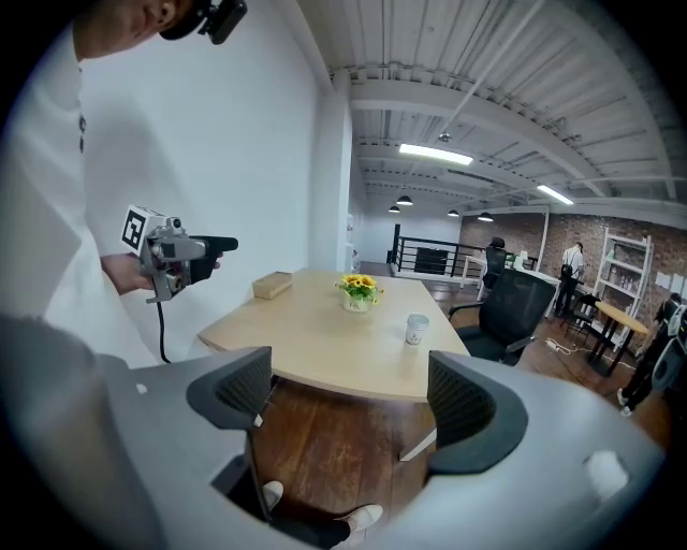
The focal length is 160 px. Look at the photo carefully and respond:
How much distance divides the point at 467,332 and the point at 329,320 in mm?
1122

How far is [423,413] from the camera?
0.83 m

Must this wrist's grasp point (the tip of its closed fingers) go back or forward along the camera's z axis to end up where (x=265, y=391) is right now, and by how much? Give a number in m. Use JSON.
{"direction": "back", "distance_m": 0.034}

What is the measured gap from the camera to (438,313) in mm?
755

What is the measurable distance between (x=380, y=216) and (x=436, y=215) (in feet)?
6.24

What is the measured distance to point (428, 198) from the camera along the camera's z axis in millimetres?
4756

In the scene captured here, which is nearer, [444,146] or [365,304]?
[365,304]

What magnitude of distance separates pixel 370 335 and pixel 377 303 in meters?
0.28

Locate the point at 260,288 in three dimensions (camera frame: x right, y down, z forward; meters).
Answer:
(-0.452, 0.092, 0.798)

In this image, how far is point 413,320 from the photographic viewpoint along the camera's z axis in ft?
1.77

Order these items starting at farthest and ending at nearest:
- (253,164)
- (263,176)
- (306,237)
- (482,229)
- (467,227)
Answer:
(467,227), (482,229), (306,237), (263,176), (253,164)

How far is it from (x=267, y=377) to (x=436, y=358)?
0.09 metres

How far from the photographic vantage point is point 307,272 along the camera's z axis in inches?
51.77

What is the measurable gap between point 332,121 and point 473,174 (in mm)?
3734

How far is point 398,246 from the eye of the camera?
467.3 centimetres

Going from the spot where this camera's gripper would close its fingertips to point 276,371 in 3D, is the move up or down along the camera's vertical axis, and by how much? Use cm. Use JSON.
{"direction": "down", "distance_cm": 23.4}

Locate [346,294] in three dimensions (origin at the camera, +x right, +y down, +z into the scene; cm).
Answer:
(0.3, 11.2, 75.2)

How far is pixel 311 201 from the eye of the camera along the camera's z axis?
147.7 centimetres

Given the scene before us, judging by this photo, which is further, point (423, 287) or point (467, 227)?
point (467, 227)

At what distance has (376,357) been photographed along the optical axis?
479 mm

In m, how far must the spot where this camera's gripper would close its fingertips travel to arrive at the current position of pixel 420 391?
0.41

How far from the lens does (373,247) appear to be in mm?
5425

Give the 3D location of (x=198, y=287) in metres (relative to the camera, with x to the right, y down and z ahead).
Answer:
(-0.560, 0.062, 0.488)

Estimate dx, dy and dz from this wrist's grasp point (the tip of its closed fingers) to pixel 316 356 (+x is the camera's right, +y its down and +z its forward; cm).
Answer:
(-8.6, 21.5, 36.5)

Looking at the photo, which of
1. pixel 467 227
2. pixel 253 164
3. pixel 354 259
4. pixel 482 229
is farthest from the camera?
pixel 467 227

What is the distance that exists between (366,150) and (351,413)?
448.7cm

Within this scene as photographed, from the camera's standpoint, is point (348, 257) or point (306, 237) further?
point (348, 257)
